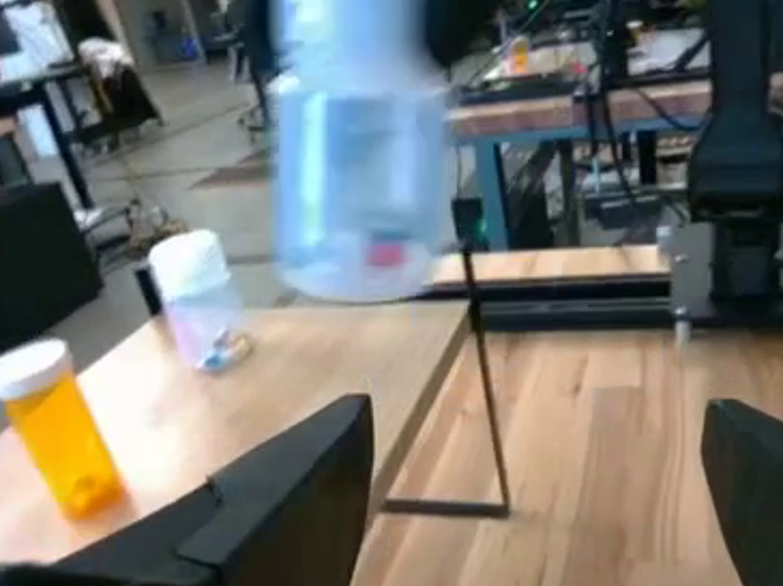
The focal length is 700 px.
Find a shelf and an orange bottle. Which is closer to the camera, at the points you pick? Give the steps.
Shelf: pixel (260, 378), depth ≈ 32.5 cm
Orange bottle: pixel (58, 423), depth ≈ 23.8 cm
Compare the depths: 23.8 < 32.5
Closer: orange bottle
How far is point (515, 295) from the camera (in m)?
0.672
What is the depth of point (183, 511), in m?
0.067
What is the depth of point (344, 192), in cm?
14.9
